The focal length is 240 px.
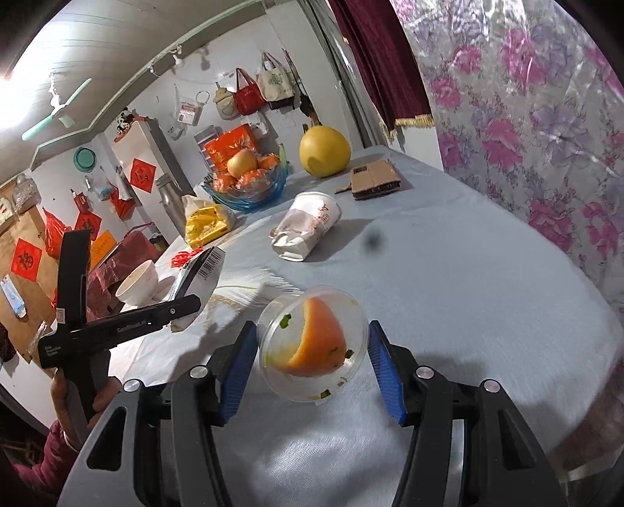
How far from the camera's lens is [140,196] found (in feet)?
7.065

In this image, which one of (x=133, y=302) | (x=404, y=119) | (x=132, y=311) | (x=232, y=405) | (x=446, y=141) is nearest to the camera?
(x=232, y=405)

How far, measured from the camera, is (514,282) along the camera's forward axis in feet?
0.477

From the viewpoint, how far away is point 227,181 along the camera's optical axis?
22.18 inches

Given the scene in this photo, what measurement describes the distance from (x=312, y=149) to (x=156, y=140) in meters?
2.457

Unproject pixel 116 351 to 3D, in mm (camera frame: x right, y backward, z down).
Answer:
(-373, -315, 164)

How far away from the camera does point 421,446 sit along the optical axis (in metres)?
0.043

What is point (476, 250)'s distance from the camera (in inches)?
7.65

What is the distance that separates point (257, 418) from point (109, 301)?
181.6 cm

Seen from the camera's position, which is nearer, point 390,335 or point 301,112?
point 390,335

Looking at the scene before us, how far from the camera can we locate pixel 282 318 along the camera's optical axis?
0.108 metres

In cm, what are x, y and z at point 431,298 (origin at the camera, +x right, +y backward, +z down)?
(9.7, -18.0, 2.8)

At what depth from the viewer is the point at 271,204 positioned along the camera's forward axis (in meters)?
0.576

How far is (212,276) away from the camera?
9.61 inches

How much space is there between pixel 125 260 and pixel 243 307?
180.0 cm

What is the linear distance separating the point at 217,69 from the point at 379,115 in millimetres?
2019

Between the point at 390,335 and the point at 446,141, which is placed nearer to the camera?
the point at 390,335
